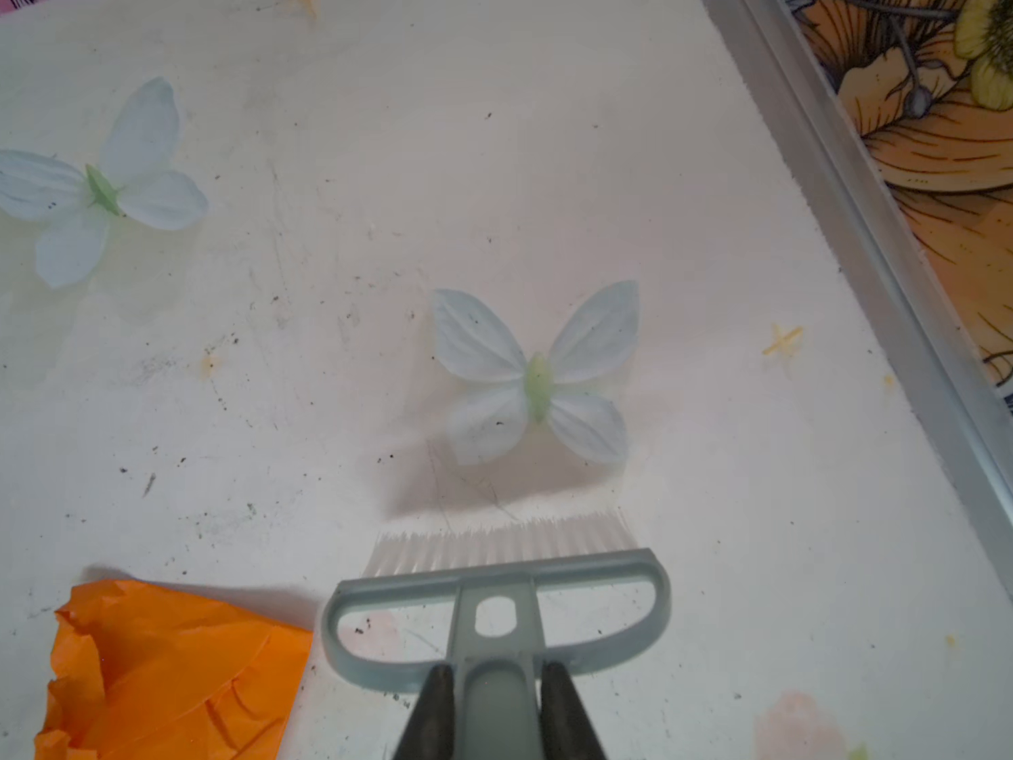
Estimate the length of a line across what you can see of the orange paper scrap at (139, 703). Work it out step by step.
Real size ≈ 9.9 cm
Edge pixels: (48, 688), (283, 727)
Size in pixels = √((283 - 48)² + (727 - 688)²) = 238 px
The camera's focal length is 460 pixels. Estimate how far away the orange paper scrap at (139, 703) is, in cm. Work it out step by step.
Distance = focal length · real size / size in pixels = 460 · 9.9 / 238 = 19.1 cm
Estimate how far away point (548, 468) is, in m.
0.22
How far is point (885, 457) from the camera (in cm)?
21.9
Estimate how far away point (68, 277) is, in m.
0.23
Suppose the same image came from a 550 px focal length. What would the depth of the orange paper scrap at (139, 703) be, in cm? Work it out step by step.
Distance = focal length · real size / size in pixels = 550 · 9.9 / 238 = 22.9 cm
